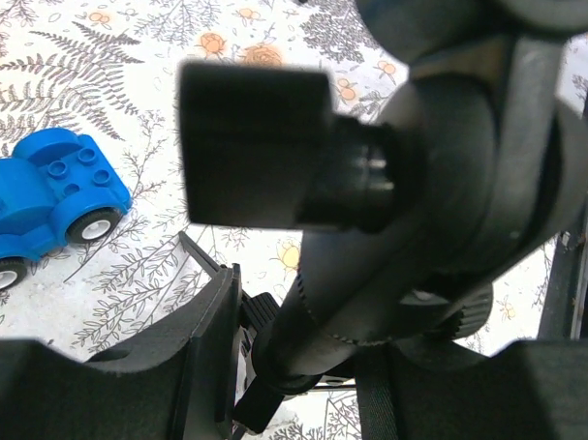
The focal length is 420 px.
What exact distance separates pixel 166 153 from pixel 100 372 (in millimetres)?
229

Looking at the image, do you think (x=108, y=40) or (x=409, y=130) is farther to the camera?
(x=108, y=40)

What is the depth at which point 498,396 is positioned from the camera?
0.038 metres

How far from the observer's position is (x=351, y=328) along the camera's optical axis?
68 millimetres

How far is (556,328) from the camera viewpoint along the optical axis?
0.248m

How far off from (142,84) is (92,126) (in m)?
0.045

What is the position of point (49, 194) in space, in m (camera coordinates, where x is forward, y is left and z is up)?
(0.206, 0.120, 0.012)

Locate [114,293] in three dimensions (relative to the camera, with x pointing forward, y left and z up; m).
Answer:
(0.216, 0.093, -0.038)

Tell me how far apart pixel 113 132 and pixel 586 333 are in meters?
0.317

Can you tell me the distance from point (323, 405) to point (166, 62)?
0.243 metres

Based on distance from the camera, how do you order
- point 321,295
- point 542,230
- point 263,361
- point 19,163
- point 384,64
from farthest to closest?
point 384,64 > point 19,163 > point 263,361 > point 321,295 > point 542,230

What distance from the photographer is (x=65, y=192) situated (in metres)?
0.214

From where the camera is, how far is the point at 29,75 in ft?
0.881

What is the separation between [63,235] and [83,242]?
14 millimetres

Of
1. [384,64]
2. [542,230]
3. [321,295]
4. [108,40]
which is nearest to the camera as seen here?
[542,230]

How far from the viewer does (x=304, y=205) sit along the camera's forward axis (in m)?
0.049

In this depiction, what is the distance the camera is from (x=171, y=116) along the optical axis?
0.890ft

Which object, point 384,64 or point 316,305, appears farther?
point 384,64

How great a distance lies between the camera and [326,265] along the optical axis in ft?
0.212

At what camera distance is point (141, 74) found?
0.283m

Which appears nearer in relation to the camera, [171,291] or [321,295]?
[321,295]

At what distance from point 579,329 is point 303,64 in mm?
258

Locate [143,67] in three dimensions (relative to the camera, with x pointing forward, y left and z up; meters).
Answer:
(0.286, 0.103, 0.105)
